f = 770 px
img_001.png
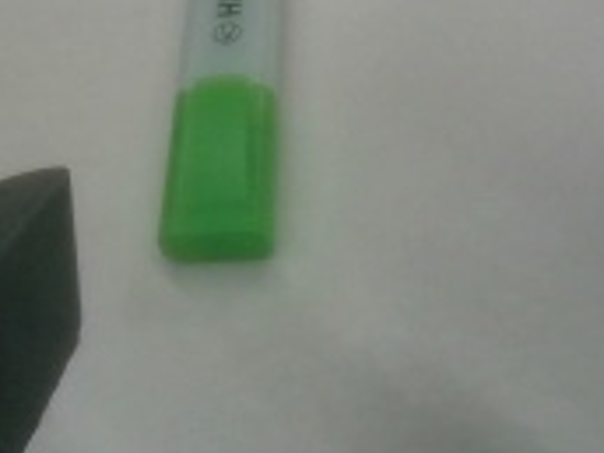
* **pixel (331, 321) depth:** 0.158 m
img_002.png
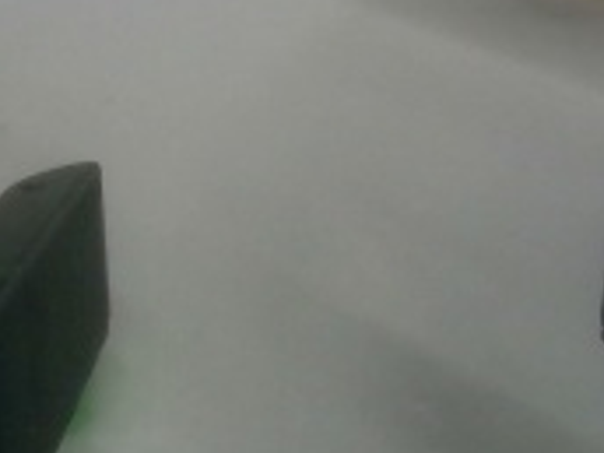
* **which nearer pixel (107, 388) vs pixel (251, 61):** pixel (107, 388)
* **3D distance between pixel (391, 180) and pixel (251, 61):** 0.052 m
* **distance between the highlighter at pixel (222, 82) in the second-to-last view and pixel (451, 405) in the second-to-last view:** 0.089 m
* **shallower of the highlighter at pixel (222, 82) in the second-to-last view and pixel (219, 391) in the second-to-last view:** pixel (219, 391) in the second-to-last view
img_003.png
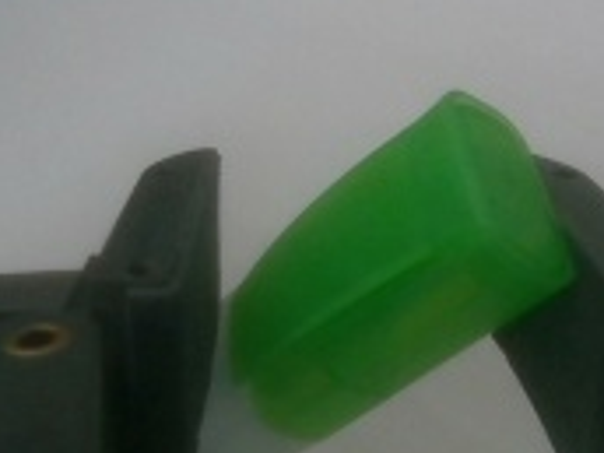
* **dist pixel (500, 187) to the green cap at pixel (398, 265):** 0.013 m
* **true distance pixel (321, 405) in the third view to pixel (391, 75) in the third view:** 0.172 m
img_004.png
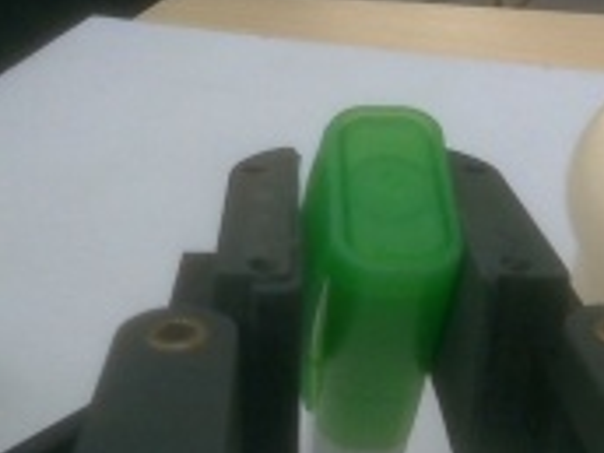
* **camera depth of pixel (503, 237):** 0.083 m
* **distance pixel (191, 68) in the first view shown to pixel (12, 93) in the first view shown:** 0.054 m
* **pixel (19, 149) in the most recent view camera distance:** 0.471 m
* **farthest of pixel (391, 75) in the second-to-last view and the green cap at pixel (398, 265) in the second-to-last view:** pixel (391, 75) in the second-to-last view
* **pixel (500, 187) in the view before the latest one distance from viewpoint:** 0.079 m
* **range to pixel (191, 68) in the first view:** 0.186 m
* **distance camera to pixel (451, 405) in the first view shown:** 0.146 m
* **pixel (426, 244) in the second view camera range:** 0.162 m
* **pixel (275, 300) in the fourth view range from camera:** 0.075 m
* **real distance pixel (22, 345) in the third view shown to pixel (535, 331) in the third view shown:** 0.056 m
